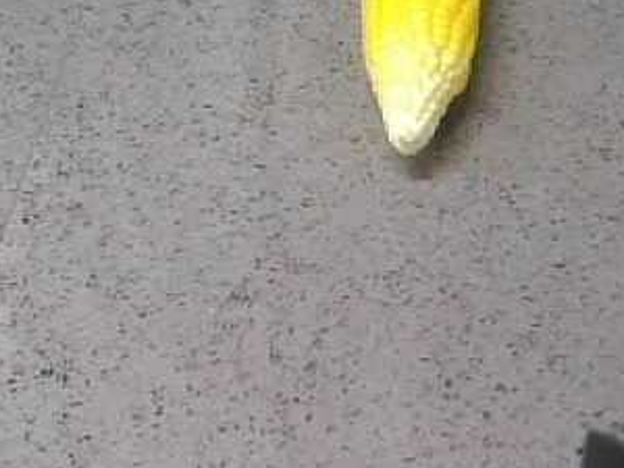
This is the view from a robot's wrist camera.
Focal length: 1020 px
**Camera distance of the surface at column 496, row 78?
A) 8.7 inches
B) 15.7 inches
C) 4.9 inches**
B) 15.7 inches

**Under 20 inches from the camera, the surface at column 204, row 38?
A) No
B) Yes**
B) Yes

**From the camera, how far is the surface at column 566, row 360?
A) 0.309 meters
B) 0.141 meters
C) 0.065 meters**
A) 0.309 meters

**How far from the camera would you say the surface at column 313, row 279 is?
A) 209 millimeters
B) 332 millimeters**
B) 332 millimeters

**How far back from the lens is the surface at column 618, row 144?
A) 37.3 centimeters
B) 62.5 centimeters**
A) 37.3 centimeters

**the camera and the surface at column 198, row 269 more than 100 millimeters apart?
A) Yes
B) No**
A) Yes

